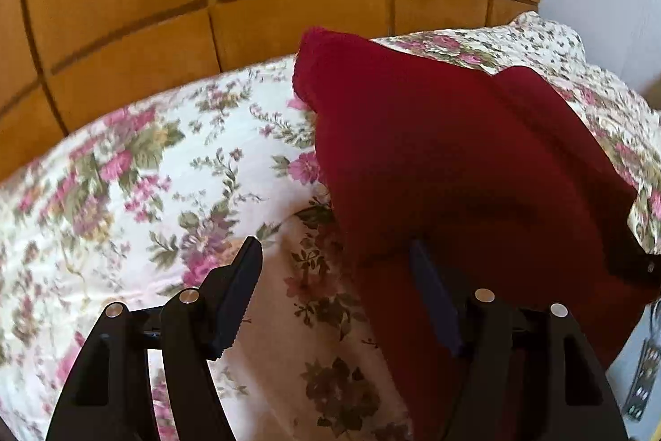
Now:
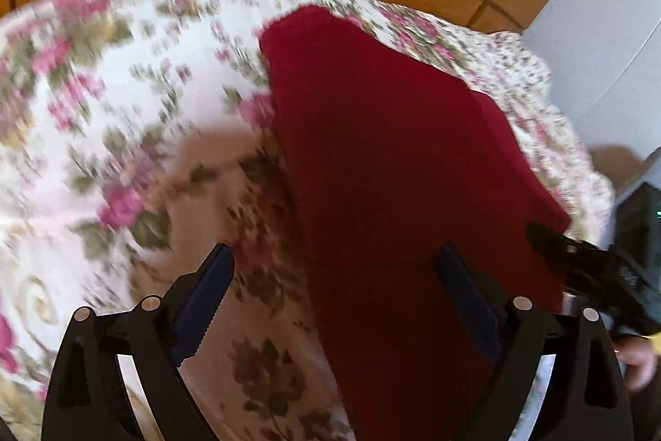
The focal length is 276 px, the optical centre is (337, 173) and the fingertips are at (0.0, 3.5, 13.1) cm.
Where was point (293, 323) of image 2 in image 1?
[362, 341]
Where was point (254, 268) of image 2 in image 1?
[320, 299]
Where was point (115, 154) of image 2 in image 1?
[190, 231]
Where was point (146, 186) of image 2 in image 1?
[219, 249]
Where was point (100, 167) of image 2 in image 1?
[179, 243]
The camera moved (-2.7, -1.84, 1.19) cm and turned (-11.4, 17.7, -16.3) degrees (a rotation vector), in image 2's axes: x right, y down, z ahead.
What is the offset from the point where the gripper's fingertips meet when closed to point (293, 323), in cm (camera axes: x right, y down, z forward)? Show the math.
Match in image 1: (362, 341)
Lens distortion: too large to triangulate
Depth ≈ 12.2 cm
Right of the camera ≈ -2.2 cm
Down from the camera ≈ 7.4 cm
From the fingertips = (right, down, depth) − fingertips = (-2.2, 7.4, 12.2) − (0.0, 3.5, 13.1) = (-2.2, 3.9, -0.9) cm
If I closed now, would that point be between the fingertips? no
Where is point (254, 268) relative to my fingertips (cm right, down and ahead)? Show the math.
Match in image 1: (320, 299)
Lens distortion: small
With the camera's turn undone = (320, 299) rotated by (11.4, -17.7, 16.3) degrees = (206, 223)
Disparity in x = 206 − 254 = -48 px
Pixels from centre = 206 − 337 = -131 px
Depth = (focal length × move right − pixels from centre × move ahead) ÷ disparity = (276 × (-2.7) − (-131) × 1.19) ÷ (-48) = (-745.2 − (-155.89)) ÷ (-48) = -589.31 ÷ (-48) = 12.3 cm
Right of the camera ≈ -4.0 cm
Down from the camera ≈ 4.6 cm
From the fingertips = (right, down, depth) − fingertips = (-4.0, 4.6, 12.3) − (0.0, 3.5, 13.1) = (-4.0, 1.1, -0.8) cm
If I closed now, would that point be between the fingertips? maybe
